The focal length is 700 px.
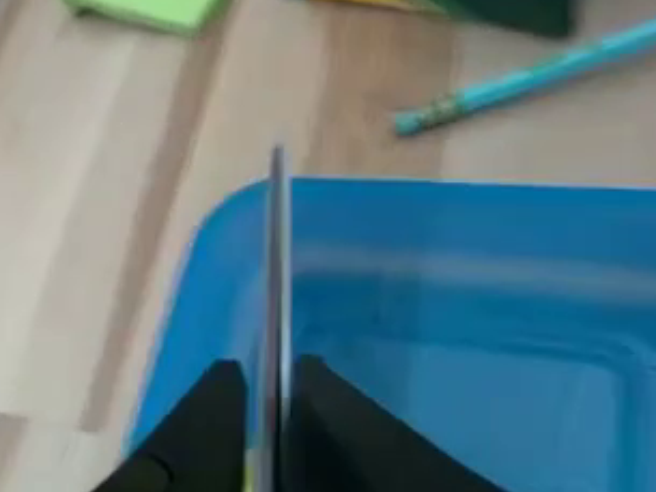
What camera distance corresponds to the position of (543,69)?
0.768 feet

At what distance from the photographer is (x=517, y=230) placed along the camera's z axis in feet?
0.611

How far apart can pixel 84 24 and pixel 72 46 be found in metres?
0.013

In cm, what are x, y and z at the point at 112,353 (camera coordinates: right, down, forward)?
(-7.1, 3.6, 22.3)

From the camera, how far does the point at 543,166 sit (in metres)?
0.225

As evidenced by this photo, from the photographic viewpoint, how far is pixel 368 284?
209mm

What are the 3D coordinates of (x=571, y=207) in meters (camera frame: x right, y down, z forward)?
(0.055, -0.009, 0.177)

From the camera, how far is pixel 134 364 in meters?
0.220

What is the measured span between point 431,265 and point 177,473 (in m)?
0.144

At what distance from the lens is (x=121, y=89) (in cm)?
28.3

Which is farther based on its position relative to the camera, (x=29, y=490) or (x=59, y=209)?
(x=59, y=209)

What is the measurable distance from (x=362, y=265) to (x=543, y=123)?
0.075 metres

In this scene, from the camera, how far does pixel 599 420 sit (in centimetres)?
18.6

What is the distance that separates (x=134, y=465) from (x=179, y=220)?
0.183 metres

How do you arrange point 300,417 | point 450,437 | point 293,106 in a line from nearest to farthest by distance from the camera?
point 300,417, point 450,437, point 293,106

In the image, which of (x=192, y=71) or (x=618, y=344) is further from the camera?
(x=192, y=71)

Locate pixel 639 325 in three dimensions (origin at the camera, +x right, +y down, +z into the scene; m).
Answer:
(0.077, 0.020, 0.191)

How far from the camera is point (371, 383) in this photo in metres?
0.201

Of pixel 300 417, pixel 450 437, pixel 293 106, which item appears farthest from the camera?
pixel 293 106

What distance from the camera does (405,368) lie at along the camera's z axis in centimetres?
20.1

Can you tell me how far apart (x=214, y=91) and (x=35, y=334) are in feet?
0.378

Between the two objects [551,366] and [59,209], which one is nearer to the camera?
[551,366]

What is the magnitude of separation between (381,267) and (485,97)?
7.0 centimetres
